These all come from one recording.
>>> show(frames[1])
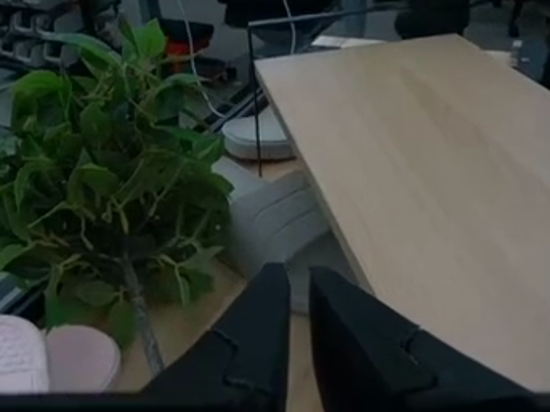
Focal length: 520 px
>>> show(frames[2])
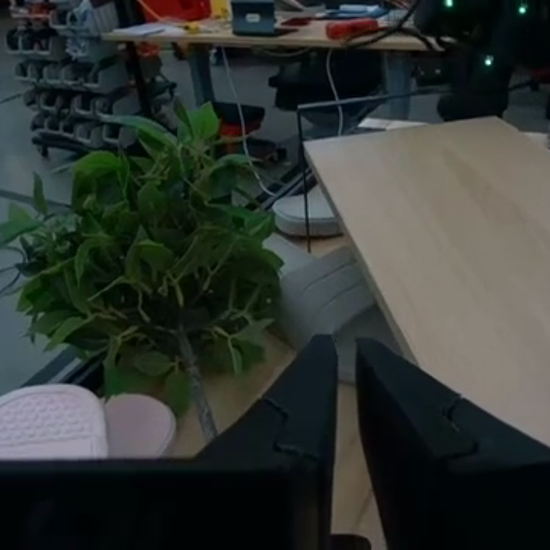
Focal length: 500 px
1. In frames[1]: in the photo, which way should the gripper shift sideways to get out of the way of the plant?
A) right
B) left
A)
